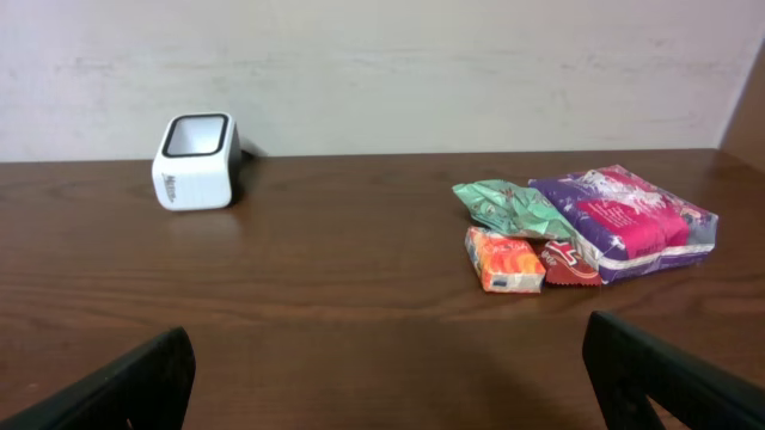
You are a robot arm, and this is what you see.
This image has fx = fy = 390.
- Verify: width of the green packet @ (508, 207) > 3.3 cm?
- yep
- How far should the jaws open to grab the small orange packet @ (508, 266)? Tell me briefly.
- Best guess: 6.7 cm.
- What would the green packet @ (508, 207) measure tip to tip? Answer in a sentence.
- It measures roughly 11.0 cm.
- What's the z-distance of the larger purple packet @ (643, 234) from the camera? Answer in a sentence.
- That's 33.1 cm.
